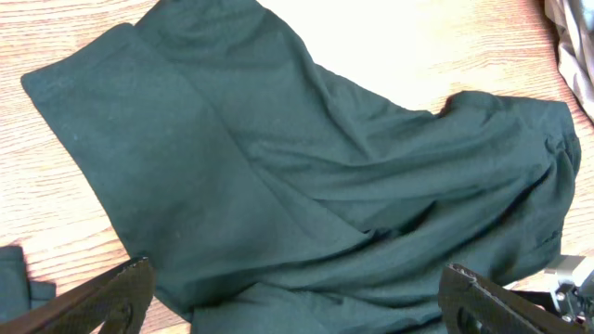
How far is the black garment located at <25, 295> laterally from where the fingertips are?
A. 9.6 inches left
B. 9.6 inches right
A. 9.6 inches left

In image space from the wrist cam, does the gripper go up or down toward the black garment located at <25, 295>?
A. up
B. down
B. down

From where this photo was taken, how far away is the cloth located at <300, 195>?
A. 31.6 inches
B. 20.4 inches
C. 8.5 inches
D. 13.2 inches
D. 13.2 inches

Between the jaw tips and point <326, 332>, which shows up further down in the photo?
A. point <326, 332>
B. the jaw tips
A. point <326, 332>

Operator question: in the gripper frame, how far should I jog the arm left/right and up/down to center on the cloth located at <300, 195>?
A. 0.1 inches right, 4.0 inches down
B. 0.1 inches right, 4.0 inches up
A. 0.1 inches right, 4.0 inches down

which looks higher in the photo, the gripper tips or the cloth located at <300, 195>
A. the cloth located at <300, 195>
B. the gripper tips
A. the cloth located at <300, 195>

